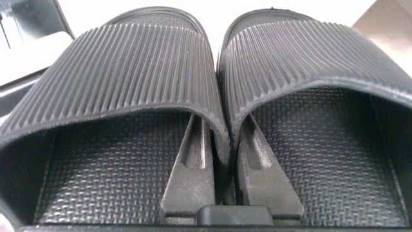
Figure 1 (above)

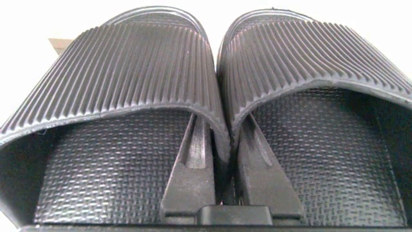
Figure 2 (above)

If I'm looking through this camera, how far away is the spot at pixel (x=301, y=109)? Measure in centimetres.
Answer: 15.1 centimeters
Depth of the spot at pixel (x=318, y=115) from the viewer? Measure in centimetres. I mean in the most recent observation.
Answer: 15.1 centimeters
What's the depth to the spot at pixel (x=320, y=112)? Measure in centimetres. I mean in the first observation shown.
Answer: 13.0 centimeters
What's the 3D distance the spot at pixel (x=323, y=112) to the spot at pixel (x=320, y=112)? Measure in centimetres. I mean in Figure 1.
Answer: 0.2 centimeters
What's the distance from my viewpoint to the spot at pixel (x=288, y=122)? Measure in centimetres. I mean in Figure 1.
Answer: 11.8 centimeters
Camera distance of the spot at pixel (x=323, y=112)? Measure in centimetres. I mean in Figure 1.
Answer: 13.0 centimeters
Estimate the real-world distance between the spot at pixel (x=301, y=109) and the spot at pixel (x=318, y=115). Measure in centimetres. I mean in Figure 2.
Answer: 1.4 centimeters
